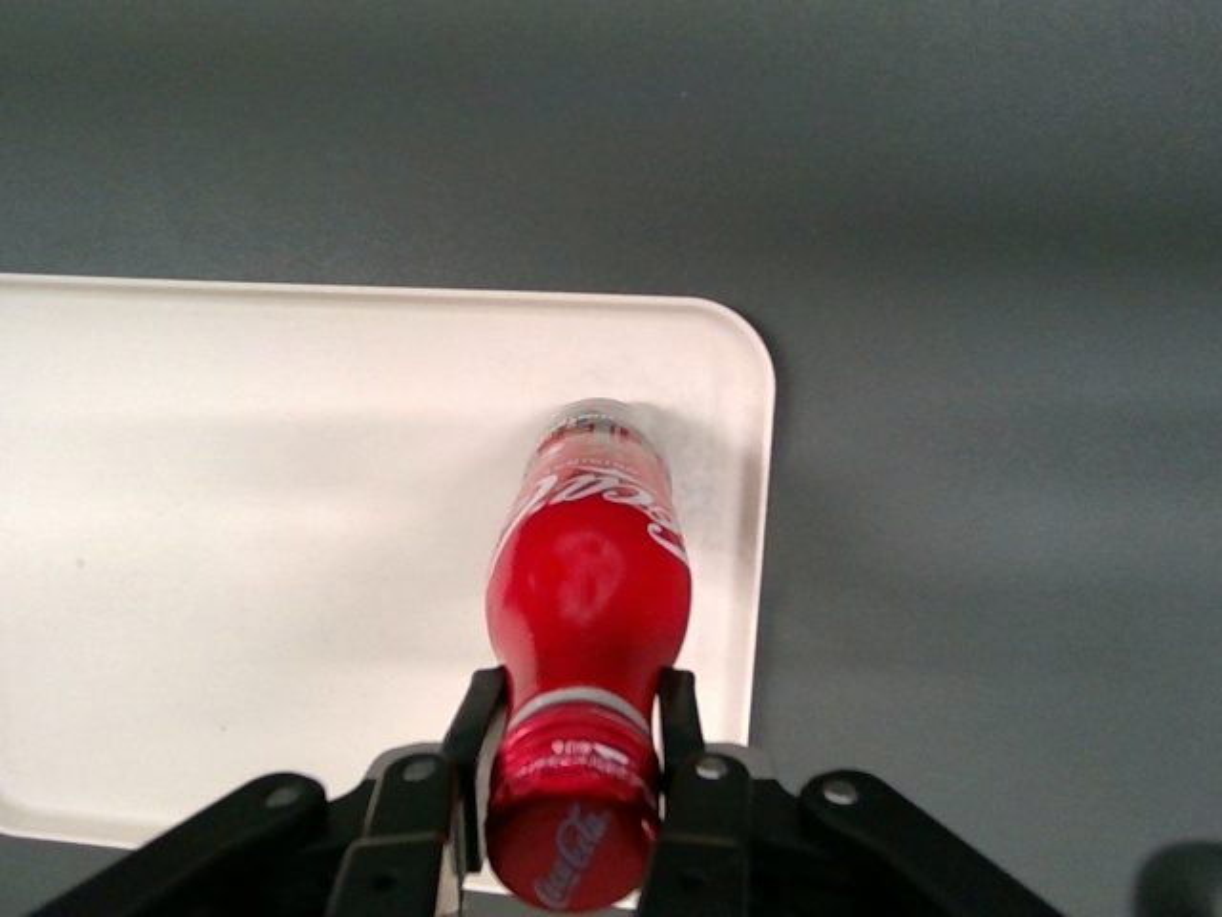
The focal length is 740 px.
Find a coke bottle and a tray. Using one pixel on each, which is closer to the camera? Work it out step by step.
Coke bottle: at (589, 595), depth ≈ 15.1 cm
Tray: at (289, 554), depth ≈ 32.4 cm
Depths: 15.1 < 32.4
Answer: coke bottle
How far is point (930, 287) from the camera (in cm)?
28.6
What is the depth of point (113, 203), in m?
0.31
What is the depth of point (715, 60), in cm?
28.0
